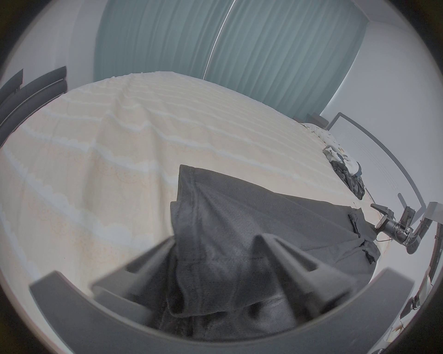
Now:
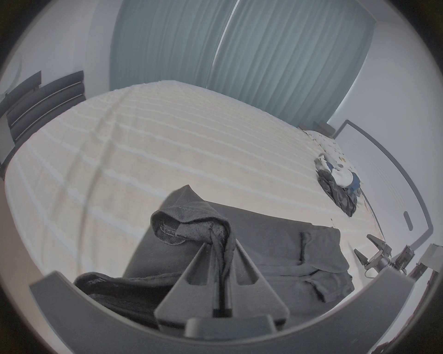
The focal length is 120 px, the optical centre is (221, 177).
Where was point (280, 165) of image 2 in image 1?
[311, 159]
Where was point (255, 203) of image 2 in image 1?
[319, 195]
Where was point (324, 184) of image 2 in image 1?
[340, 173]
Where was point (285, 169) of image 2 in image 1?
[315, 161]
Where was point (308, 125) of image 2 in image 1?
[301, 117]
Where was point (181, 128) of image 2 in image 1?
[225, 119]
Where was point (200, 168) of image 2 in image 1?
[274, 165]
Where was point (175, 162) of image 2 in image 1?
[252, 159]
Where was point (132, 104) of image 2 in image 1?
[145, 89]
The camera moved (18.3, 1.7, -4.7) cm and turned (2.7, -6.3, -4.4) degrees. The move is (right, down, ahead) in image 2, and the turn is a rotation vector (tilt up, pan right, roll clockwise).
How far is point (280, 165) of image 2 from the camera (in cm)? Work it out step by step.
Same point in image 1: (311, 159)
Lens distortion: too large to triangulate
Estimated depth ≈ 40.0 cm
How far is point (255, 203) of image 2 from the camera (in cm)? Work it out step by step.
Same point in image 1: (319, 195)
Lens distortion: too large to triangulate
Estimated depth ≈ 25.3 cm
